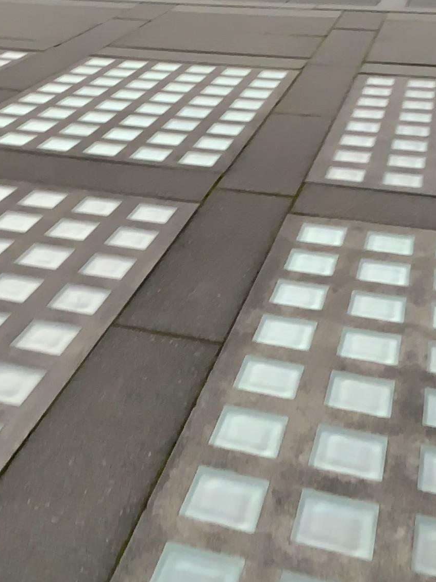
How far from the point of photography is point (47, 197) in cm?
372

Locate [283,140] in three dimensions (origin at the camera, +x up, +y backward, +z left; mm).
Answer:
(824, -4482, -360)

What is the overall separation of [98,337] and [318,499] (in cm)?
95

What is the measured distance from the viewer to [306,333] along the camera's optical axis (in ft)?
9.16

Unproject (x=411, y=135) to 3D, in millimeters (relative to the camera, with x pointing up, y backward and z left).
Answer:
(850, -4547, -1058)

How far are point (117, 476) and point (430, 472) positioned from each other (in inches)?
31.3

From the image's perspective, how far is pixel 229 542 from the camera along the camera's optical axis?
197cm

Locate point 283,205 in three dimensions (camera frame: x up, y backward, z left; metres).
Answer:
(0.38, -3.72, -0.30)

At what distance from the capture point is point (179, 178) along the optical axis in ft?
13.0

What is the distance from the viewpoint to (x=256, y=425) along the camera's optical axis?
234 cm

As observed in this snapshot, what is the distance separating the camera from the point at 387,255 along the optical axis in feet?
10.8

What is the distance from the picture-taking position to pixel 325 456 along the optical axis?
2.24m

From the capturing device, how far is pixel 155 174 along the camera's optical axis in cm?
401

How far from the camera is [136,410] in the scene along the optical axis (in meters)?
2.37
